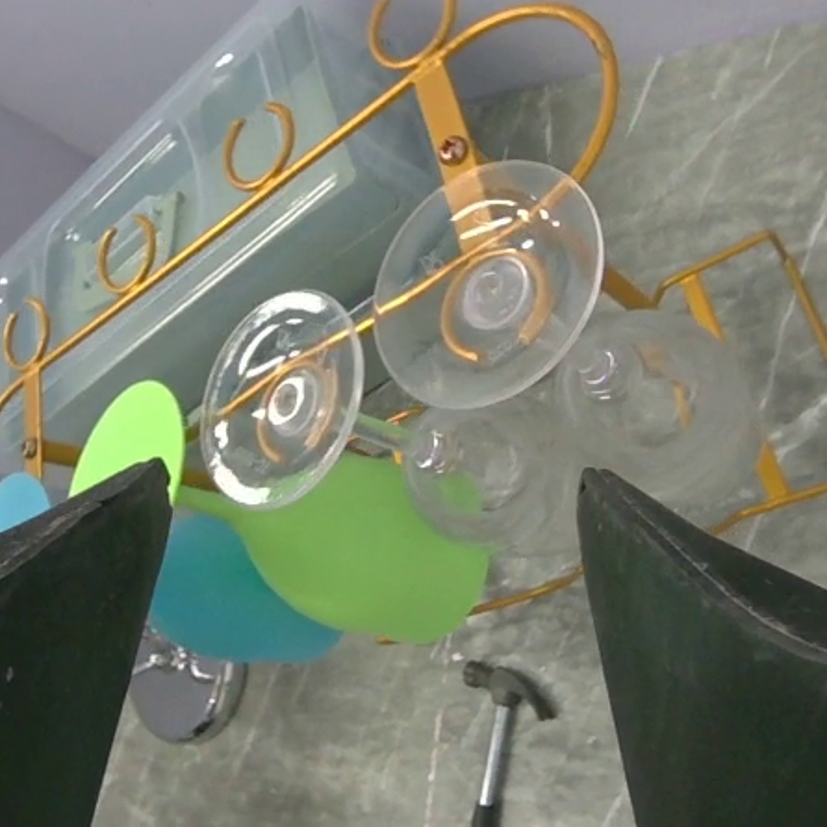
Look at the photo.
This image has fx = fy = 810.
the gold rack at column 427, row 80 left-right offset from the jaws	1.4cm right
the gold rack distance to camera	26.0cm
hand lateral shift for the hammer	8.1cm right
the hammer observed depth	53.2cm
